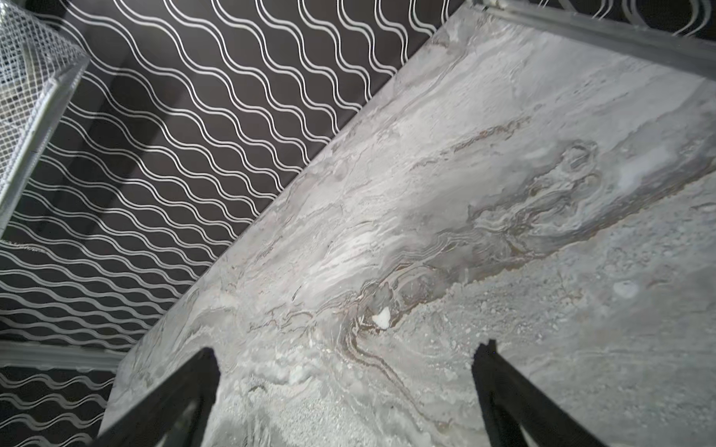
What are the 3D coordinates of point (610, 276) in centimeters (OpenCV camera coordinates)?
(16.2, 3.1, 17.7)

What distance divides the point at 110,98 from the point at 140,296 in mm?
477

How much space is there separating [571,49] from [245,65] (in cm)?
40.7

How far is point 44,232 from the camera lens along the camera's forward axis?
469mm

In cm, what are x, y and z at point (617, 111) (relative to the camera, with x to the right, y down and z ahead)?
(20.1, -8.2, 21.0)

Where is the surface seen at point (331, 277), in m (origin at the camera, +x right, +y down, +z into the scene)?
(-0.035, 0.064, 0.331)

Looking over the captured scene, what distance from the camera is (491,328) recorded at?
20.6 centimetres

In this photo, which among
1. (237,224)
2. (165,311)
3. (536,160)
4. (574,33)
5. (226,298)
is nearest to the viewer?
(536,160)

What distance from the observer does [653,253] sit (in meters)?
0.170

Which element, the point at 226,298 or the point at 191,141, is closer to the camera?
the point at 191,141

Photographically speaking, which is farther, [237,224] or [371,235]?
[237,224]

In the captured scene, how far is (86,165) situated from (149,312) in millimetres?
426

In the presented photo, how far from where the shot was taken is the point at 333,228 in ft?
1.204

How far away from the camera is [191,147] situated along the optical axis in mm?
443

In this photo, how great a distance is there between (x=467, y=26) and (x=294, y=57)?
0.254 meters

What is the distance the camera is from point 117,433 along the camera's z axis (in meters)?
0.059

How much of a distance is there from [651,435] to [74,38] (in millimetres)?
636

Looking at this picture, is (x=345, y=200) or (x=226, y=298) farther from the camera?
(x=226, y=298)

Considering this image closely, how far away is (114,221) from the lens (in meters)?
0.494

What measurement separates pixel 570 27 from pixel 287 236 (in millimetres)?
422

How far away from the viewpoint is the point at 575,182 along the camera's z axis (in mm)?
209

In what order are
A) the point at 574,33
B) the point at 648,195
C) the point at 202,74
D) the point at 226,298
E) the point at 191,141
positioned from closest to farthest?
the point at 648,195
the point at 574,33
the point at 202,74
the point at 191,141
the point at 226,298

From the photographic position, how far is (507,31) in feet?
1.010
